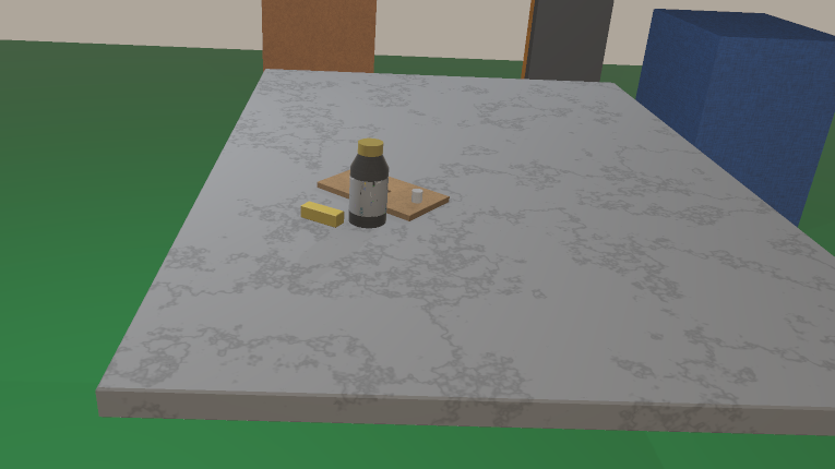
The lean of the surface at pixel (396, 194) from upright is 90 deg.
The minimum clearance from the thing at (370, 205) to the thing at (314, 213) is 7 millimeters.
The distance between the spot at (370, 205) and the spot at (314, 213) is 70 millimeters.
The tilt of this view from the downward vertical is 65 deg.
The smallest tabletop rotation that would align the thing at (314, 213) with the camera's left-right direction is 28 deg.
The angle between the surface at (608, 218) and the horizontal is 0 deg.
